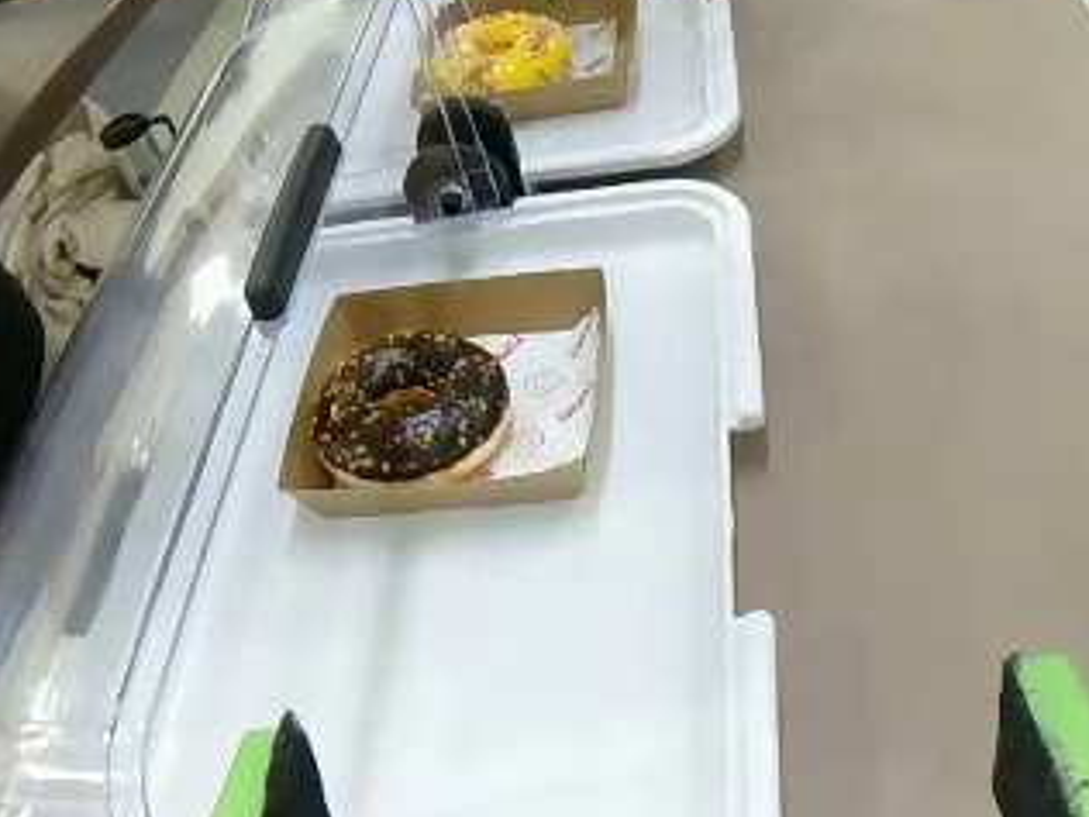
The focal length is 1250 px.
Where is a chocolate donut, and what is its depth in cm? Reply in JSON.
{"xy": [418, 411], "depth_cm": 56.7}
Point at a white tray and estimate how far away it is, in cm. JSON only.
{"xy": [532, 687], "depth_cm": 47.8}
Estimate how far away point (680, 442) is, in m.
0.55
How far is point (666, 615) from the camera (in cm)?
48.8
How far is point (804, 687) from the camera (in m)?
0.46
